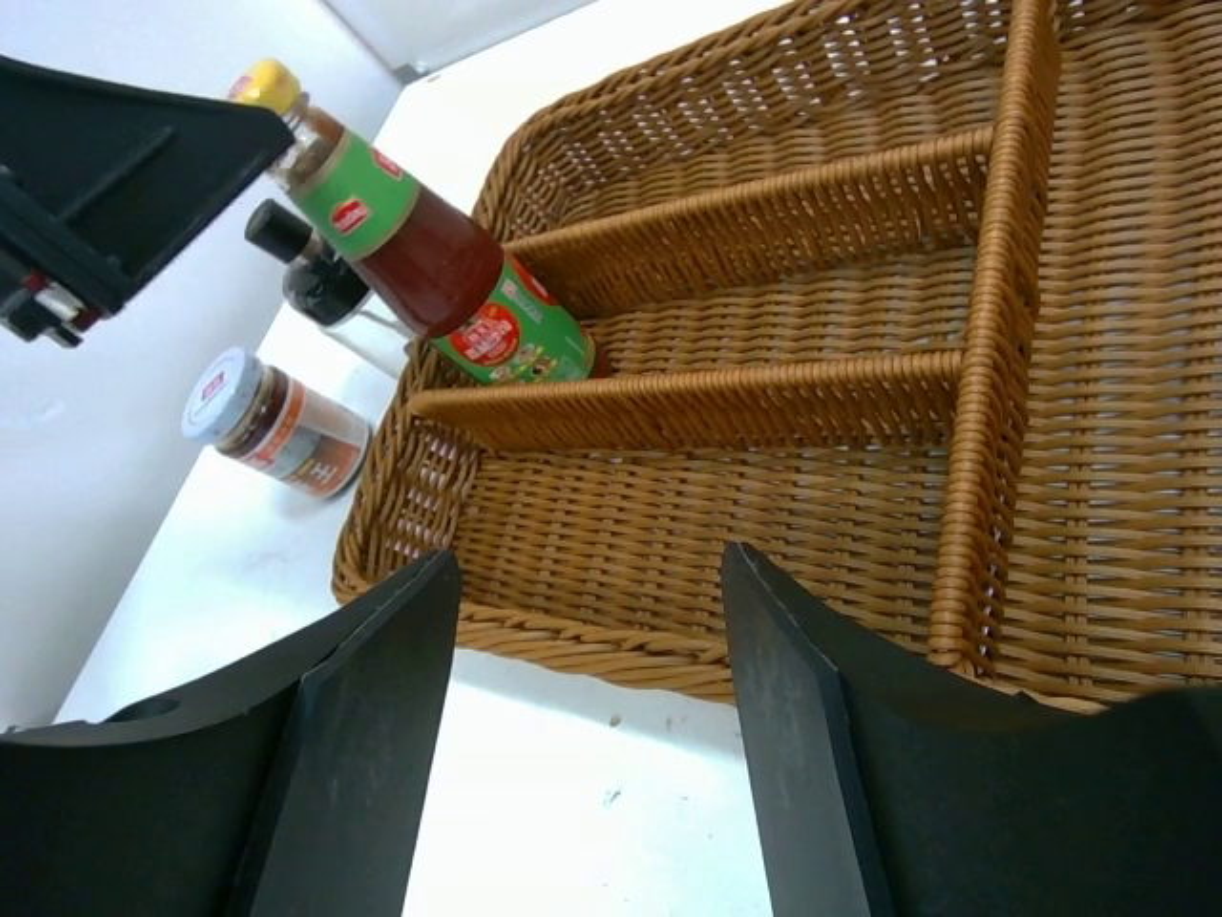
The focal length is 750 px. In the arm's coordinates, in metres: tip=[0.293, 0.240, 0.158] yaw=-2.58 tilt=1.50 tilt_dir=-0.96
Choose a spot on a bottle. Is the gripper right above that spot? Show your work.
Bottle: at (443, 276)
Going straight down, the gripper lands at: (843, 720)
Offset right in the image ≈ -0.086 m
Offset up in the image ≈ 0.160 m
Image right, in the arm's axes = (cos(yaw), sin(yaw)) = (cos(-2.58), sin(-2.58)) = (-0.846, -0.533)
Image up, in the arm's axes = (-sin(yaw), cos(yaw)) = (0.533, -0.846)
Move = offset right · image right + offset up · image up = -0.086 · (-0.846, -0.533) + 0.160 · (0.533, -0.846) = (0.158, -0.090) m
Target = tip + move = (0.293, 0.240) + (0.158, -0.090) = (0.451, 0.150) m
Length of the move = √(0.158² + (-0.090)²) = 0.182 m
Lined up (within 0.02 m)? 0.182 ≥ 0.02, so no
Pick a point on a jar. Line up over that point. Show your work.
Jar: at (264, 421)
Going straight down, the gripper lands at: (843, 720)
Offset right in the image ≈ -0.280 m
Offset up in the image ≈ 0.203 m
Image right, in the arm's axes = (cos(yaw), sin(yaw)) = (cos(-2.58), sin(-2.58)) = (-0.846, -0.533)
Image up, in the arm's axes = (-sin(yaw), cos(yaw)) = (0.533, -0.846)
Move = offset right · image right + offset up · image up = -0.280 · (-0.846, -0.533) + 0.203 · (0.533, -0.846) = (0.345, -0.022) m
Target = tip + move = (0.293, 0.240) + (0.345, -0.022) = (0.638, 0.218) m
Length of the move = √(0.345² + (-0.022)²) = 0.346 m
Lined up to begin with (within 0.02 m)? 0.346 ≥ 0.02, so no
